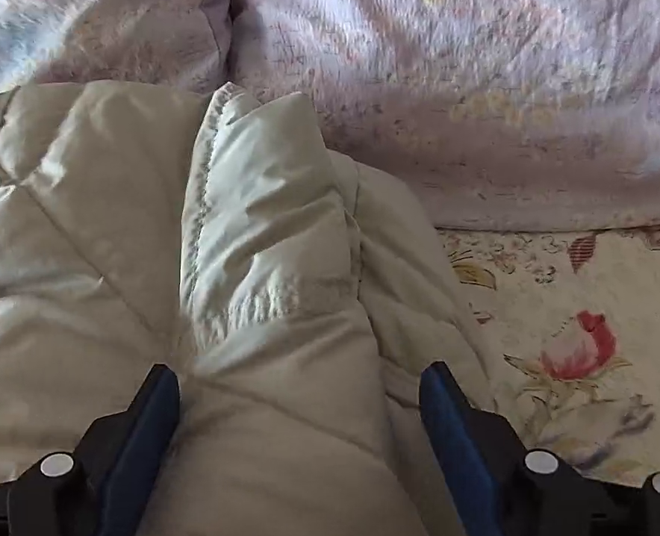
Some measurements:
please estimate depth for the spot at (543, 233)
[cm] Format: JSON Answer: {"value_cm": 24}
Identify whichever of the jacket at (123, 248) and the spot at (176, 7) lies farther from the camera. Format: JSON Answer: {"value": "spot at (176, 7)"}
Nearer to camera: the spot at (313, 471), or the spot at (456, 249)? Format: JSON Answer: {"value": "spot at (313, 471)"}
